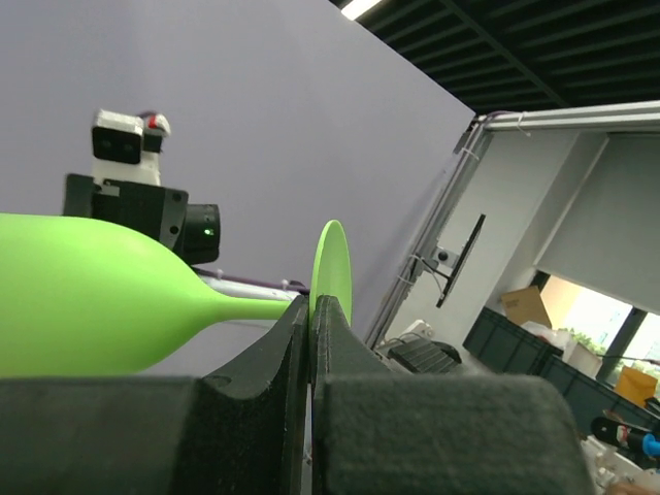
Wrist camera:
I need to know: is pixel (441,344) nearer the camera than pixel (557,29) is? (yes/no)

Yes

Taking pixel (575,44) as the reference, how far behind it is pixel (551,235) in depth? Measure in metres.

0.71 meters

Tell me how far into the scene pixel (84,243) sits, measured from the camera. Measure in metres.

0.17 meters

